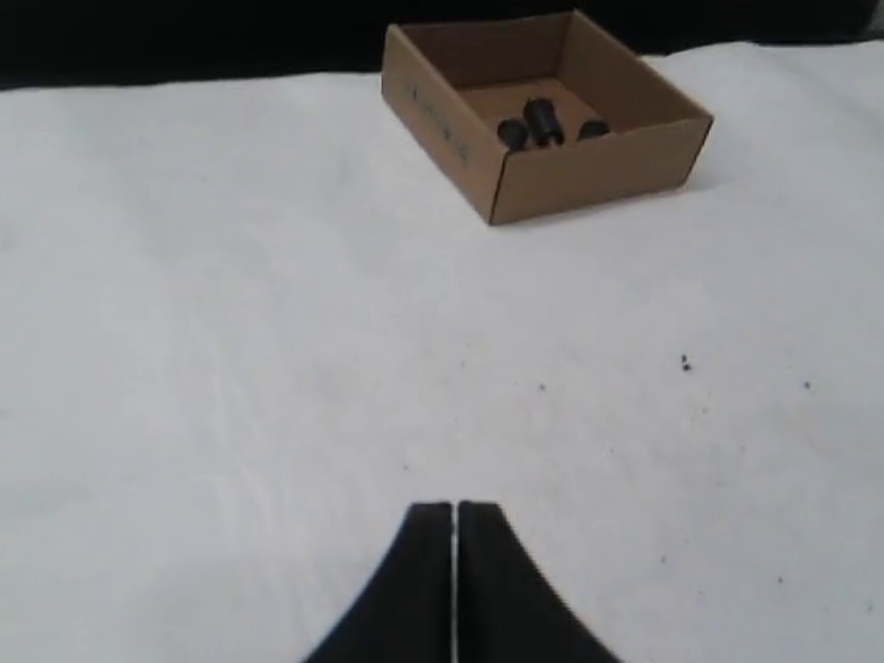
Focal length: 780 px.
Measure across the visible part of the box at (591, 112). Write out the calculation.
Physical size ≈ 17.5 cm
Opposite edges: (409, 127), (699, 104)
Size in pixels = √((699 − 409)² + (127 − 104)²) = 291 px
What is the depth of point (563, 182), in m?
0.442
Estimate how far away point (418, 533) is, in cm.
10.3
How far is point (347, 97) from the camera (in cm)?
51.1
